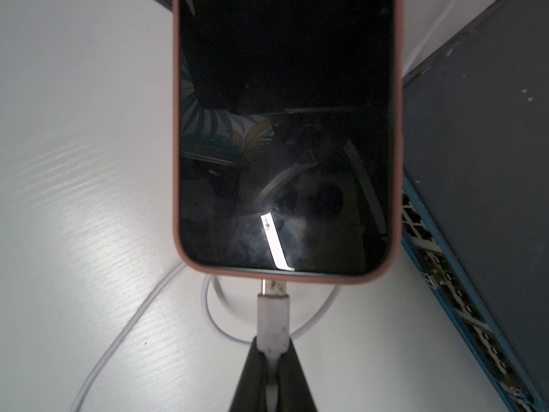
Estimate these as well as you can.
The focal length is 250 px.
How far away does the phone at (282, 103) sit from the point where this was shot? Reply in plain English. I'd estimate 78 mm.
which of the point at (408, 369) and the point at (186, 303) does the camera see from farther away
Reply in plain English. I'd go with the point at (408, 369).
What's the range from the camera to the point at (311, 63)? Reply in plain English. Close to 76 mm.
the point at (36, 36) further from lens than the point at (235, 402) yes
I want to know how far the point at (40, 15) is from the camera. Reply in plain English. About 146 mm from the camera.
